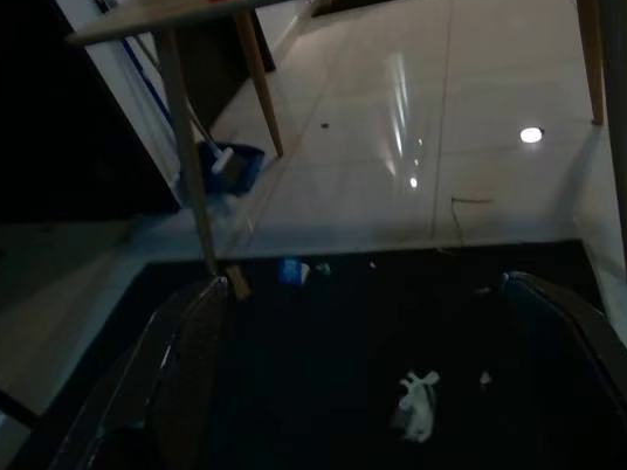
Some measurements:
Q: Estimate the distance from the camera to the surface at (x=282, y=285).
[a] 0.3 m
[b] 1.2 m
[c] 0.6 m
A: [b]
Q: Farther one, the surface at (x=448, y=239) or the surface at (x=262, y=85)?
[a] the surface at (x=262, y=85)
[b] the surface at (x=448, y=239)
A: [a]
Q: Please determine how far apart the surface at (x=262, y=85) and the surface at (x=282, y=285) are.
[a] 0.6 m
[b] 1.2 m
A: [a]
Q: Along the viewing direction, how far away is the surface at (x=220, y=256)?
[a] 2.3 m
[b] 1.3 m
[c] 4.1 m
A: [b]
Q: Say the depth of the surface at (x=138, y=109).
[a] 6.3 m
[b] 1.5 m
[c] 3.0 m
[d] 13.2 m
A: [b]
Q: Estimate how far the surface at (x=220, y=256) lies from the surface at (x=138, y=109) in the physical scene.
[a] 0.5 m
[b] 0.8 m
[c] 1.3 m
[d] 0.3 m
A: [a]
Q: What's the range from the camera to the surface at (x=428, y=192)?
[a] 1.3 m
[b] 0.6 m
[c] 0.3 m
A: [a]
